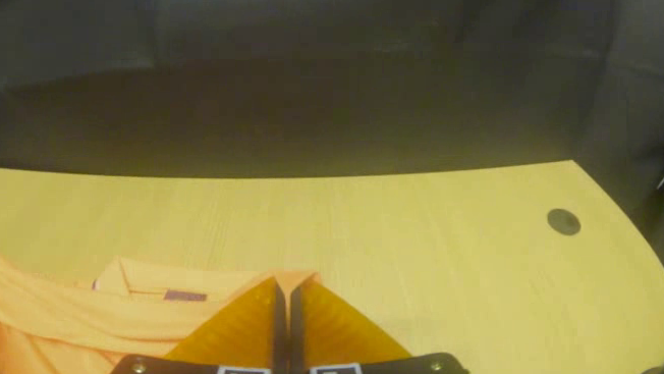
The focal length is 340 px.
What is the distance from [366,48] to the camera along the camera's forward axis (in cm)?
32.4

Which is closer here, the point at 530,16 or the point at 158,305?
the point at 158,305

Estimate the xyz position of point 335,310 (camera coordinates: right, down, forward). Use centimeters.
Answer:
(0.3, 5.6, 12.2)

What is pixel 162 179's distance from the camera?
399 millimetres

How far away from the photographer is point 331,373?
0.247ft

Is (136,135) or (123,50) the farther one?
(136,135)

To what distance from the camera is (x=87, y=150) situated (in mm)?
362

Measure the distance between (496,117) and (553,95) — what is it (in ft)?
0.37

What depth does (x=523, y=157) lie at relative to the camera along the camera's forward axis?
0.45 metres

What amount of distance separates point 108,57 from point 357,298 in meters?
0.40

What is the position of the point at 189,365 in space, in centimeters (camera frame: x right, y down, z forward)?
(-3.6, 5.9, 7.2)

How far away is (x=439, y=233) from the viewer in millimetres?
350

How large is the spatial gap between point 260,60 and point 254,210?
192 mm

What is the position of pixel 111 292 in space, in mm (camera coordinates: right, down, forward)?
(-193, 120, 234)

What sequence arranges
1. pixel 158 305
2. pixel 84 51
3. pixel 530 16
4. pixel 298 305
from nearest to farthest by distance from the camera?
1. pixel 298 305
2. pixel 158 305
3. pixel 84 51
4. pixel 530 16

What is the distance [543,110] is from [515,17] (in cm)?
16.5

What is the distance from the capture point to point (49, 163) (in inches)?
14.38

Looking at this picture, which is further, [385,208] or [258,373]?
[385,208]

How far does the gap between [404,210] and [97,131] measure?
414 millimetres

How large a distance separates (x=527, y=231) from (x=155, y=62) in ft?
1.62

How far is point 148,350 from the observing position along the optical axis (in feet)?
0.65

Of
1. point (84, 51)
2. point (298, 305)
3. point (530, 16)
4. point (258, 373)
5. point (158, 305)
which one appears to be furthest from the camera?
point (530, 16)

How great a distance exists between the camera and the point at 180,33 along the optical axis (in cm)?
28.6
